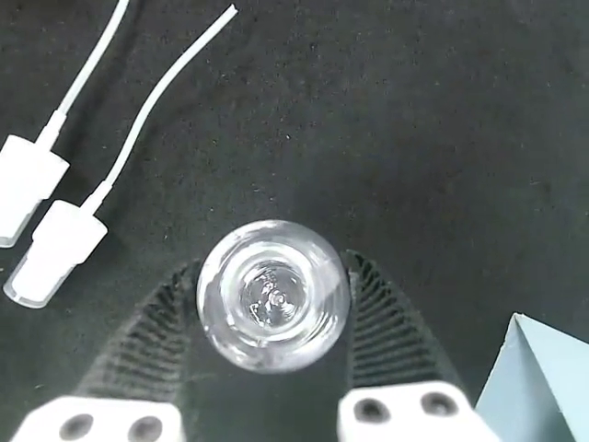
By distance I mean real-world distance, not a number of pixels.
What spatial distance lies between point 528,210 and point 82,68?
22.3 cm

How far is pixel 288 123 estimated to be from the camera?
0.194 metres

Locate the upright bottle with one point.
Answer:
[273,299]

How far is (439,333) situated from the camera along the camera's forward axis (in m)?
0.216

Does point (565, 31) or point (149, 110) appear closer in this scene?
point (149, 110)

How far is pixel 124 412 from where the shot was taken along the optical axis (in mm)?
76

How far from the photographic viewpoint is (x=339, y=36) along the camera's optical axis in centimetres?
19.6

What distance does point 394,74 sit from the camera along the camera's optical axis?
20.1cm

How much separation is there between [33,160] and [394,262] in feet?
0.542

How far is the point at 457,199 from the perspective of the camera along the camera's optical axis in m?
0.211

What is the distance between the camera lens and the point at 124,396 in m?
0.083

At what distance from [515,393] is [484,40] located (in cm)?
17.7

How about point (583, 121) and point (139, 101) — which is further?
point (583, 121)

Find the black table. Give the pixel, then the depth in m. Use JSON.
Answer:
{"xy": [443, 111], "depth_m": 0.206}

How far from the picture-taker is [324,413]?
0.678 feet

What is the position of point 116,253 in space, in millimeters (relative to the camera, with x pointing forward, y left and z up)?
(185, 77, -16)

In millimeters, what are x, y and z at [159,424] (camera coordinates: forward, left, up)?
(75, 23, -37)

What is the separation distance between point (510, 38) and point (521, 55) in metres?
0.010
